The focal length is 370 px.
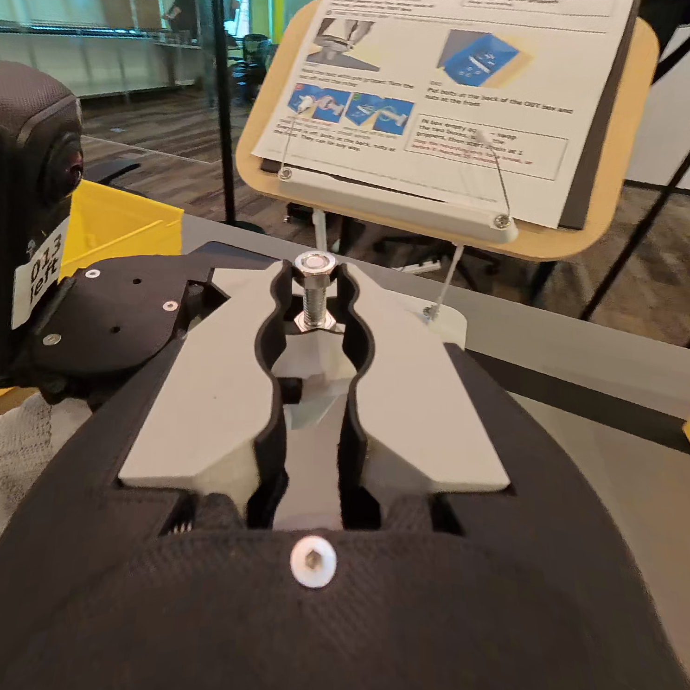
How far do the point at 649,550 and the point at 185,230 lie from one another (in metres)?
0.667

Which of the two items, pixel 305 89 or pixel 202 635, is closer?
pixel 202 635

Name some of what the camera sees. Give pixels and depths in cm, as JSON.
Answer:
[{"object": "tilted wooden stand", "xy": [615, 150], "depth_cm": 30.3}, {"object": "nut", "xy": [315, 322], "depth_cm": 16.1}]

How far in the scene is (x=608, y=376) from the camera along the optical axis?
0.450 metres

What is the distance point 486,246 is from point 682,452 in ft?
0.869

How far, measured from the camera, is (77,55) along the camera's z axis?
402.3 cm

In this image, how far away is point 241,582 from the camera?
0.050 meters

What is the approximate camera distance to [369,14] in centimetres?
34.8

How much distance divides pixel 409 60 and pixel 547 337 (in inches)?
14.00

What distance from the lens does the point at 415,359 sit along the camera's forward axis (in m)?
0.092

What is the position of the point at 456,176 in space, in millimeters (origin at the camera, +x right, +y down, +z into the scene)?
(94, -148, 317)

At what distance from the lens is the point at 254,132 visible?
358 millimetres

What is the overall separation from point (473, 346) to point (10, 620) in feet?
1.497

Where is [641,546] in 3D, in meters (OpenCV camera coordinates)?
(0.212, 0.141, 0.311)

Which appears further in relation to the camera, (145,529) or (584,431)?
(584,431)

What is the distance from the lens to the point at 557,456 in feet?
0.244

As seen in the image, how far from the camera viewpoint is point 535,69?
31.7 centimetres

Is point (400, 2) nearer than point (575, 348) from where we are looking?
Yes
